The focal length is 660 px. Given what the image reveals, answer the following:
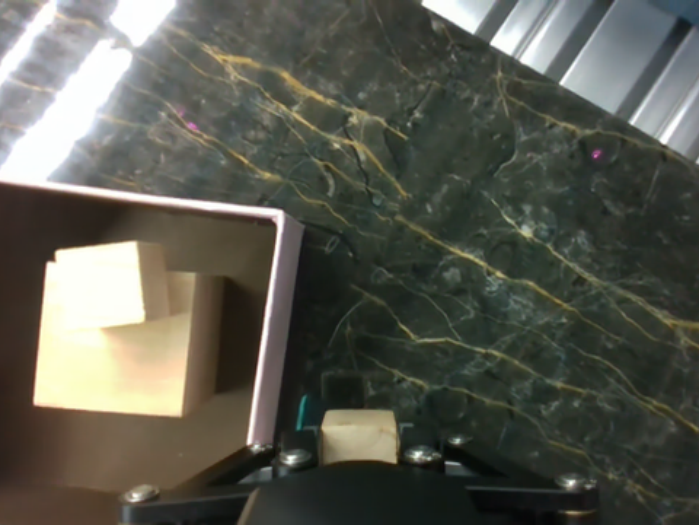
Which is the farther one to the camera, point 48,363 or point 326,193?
point 326,193

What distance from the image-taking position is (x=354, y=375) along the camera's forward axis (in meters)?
0.326

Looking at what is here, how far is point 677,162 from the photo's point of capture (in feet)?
1.054

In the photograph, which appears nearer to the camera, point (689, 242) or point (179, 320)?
point (179, 320)

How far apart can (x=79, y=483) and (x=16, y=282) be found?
103mm

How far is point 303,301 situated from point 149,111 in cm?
12.2

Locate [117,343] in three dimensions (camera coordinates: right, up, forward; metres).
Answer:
(-0.093, -0.032, 0.267)

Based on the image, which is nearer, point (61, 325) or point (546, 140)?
point (61, 325)

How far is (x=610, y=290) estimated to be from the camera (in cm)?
32.1

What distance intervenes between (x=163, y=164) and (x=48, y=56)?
0.079m

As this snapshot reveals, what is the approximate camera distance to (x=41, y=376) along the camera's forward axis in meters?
0.269

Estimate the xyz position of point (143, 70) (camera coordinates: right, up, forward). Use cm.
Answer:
(-10.3, 9.6, 33.3)

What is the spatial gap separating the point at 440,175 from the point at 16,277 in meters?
0.214

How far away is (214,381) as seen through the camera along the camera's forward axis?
321 mm

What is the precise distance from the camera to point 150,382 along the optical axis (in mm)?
267

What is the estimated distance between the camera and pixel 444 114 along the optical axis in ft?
1.071

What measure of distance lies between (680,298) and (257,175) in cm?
21.8

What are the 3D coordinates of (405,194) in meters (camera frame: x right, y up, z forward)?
(0.028, 0.034, 0.326)

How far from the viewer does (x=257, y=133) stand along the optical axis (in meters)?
0.330

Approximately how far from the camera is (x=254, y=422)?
254mm

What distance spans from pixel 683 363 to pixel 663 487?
0.061 m
